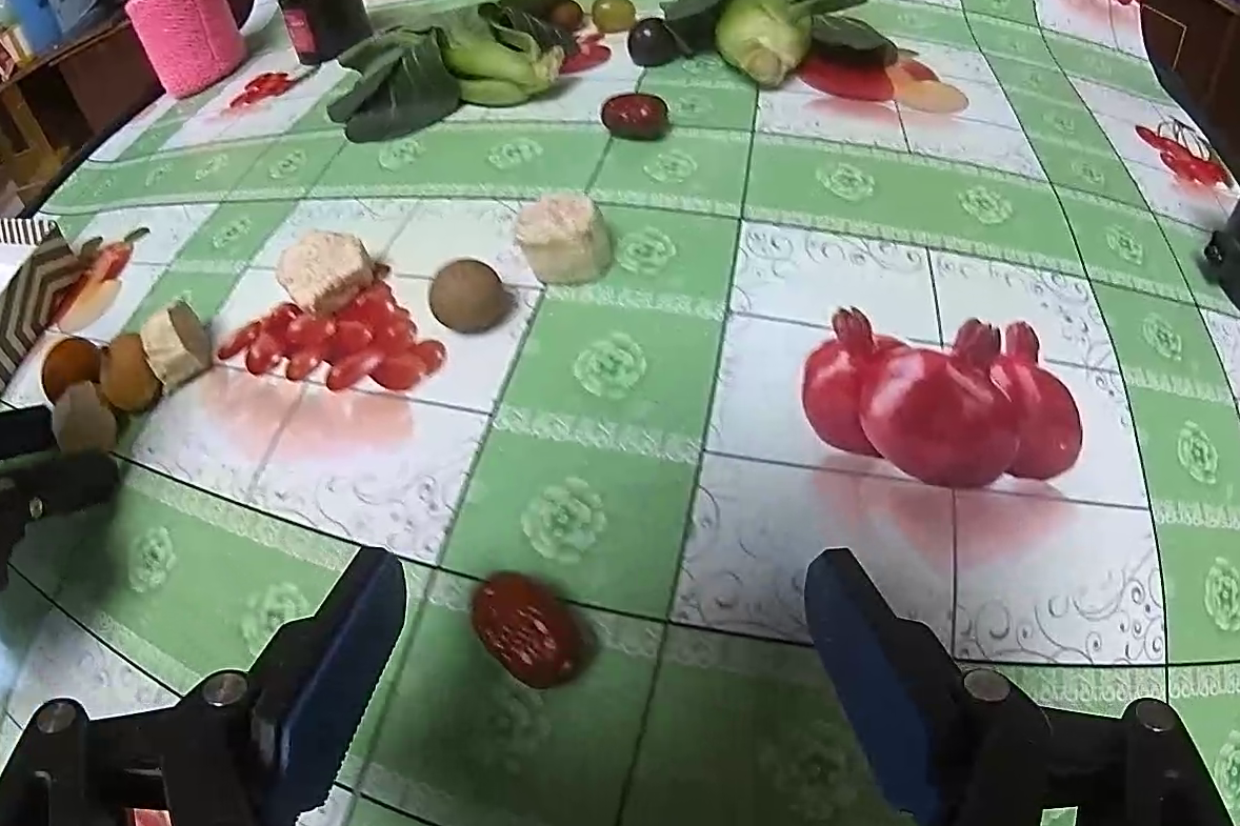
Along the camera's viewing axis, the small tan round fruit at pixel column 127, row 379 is 184 mm out.
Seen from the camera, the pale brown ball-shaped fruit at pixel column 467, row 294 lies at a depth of 186 mm.
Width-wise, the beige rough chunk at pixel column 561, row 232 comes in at 27 mm.
